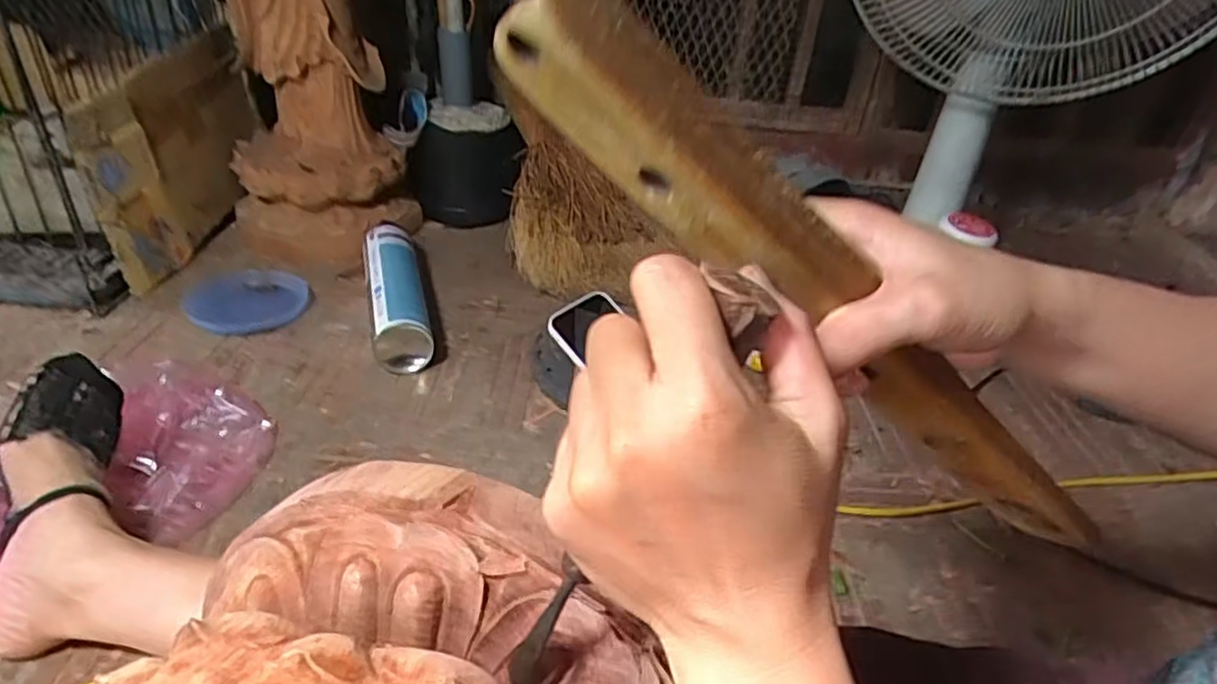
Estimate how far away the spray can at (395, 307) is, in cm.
86.3
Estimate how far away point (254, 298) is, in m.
0.87
